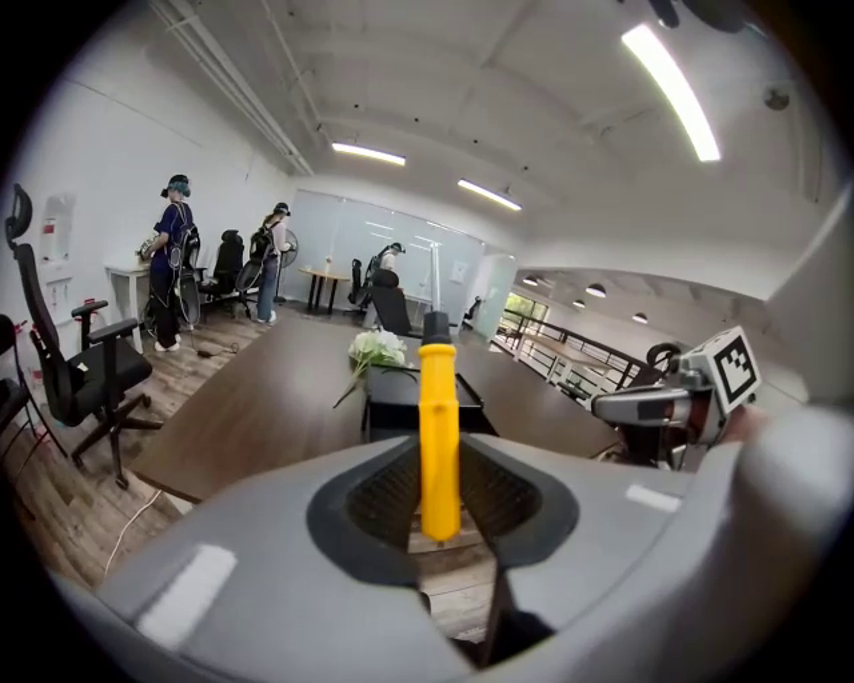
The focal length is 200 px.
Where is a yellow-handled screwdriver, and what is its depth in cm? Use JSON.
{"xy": [437, 440], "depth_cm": 10.0}
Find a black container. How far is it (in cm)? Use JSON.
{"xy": [400, 390], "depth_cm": 39.7}
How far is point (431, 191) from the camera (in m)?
3.66
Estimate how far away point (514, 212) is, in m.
3.99
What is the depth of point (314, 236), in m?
3.47
